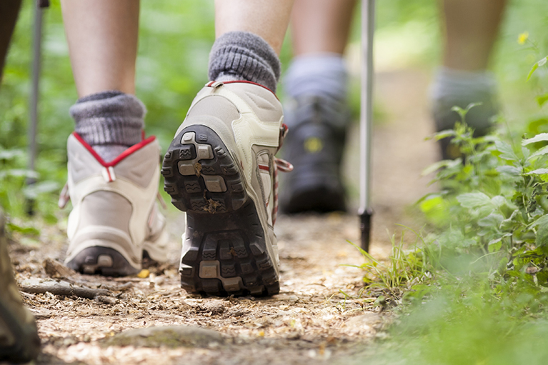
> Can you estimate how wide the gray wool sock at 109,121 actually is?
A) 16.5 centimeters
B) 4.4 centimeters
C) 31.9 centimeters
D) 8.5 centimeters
D
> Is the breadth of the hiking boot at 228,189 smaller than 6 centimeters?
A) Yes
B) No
B
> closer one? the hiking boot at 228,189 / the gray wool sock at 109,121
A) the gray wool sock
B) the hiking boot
B
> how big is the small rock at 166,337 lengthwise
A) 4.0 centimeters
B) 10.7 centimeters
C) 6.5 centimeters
B
